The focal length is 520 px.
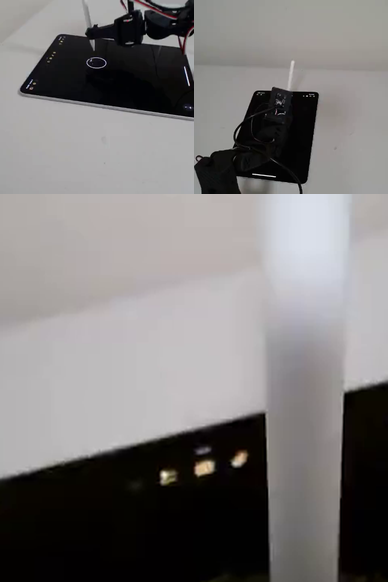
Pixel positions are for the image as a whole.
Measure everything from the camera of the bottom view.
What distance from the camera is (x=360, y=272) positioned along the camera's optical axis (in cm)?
19.3

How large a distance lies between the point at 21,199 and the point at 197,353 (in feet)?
0.284

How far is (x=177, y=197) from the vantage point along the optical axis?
0.622ft

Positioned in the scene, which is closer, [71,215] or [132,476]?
[132,476]

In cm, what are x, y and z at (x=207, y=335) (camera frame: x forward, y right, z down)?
(18.1, 0.5, -1.8)

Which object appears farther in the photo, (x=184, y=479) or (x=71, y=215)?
(x=71, y=215)

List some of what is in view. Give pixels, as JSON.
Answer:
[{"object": "stylus", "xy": [306, 331]}]

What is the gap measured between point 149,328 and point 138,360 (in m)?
0.019

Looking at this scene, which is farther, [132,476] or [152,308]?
[152,308]

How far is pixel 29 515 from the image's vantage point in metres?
0.139

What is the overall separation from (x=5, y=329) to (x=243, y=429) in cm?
13.0

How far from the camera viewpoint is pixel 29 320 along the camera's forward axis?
221 millimetres

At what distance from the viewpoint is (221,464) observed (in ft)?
0.434

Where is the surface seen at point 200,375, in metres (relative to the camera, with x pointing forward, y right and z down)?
(0.165, 0.002, -0.004)

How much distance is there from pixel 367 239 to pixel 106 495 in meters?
0.146

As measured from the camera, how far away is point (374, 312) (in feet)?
0.557

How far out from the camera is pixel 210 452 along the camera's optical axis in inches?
5.35

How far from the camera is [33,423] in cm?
17.2
